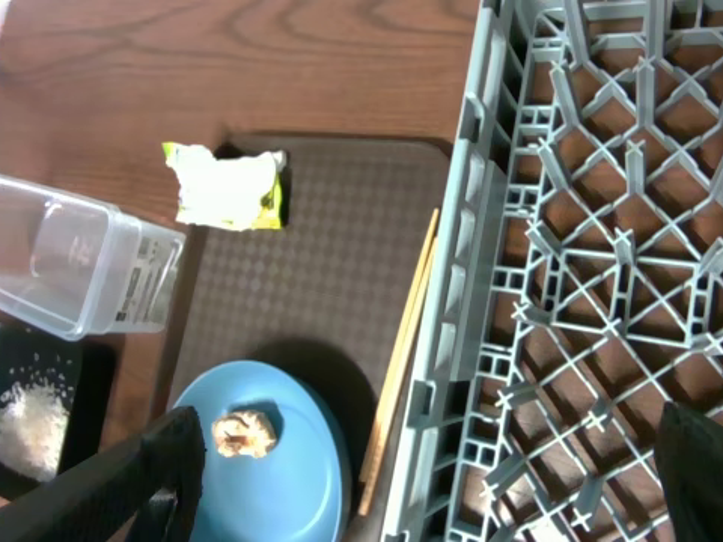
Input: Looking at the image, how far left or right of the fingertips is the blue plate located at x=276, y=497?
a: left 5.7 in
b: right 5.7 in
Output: a
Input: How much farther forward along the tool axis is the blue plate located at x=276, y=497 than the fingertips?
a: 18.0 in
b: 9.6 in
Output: b
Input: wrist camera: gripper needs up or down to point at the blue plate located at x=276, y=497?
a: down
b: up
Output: a
